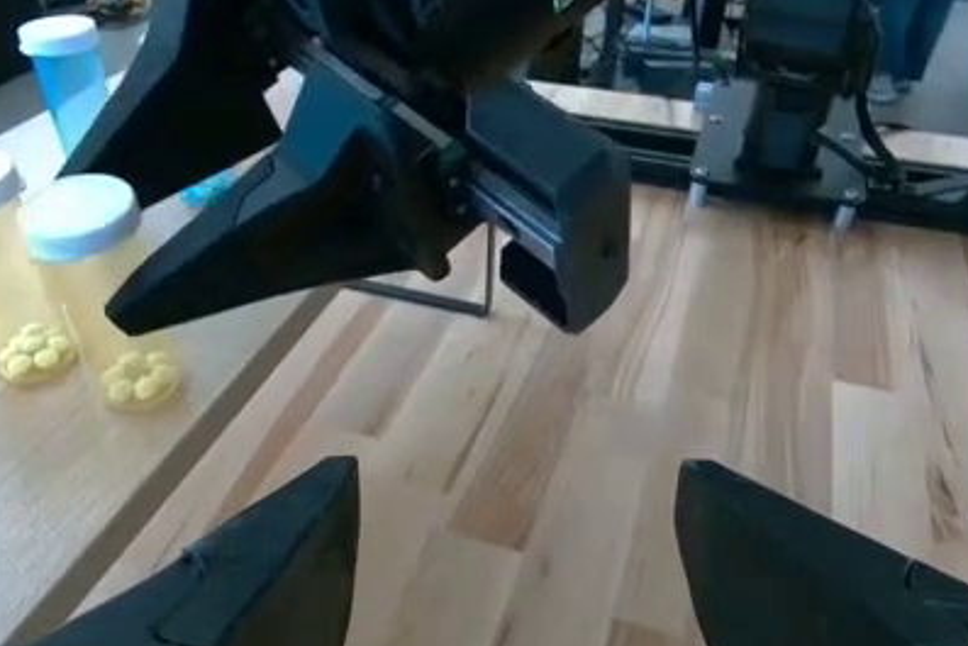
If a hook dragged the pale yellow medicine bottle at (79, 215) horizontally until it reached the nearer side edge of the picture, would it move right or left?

left

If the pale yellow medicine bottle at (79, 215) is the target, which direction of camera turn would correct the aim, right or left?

left

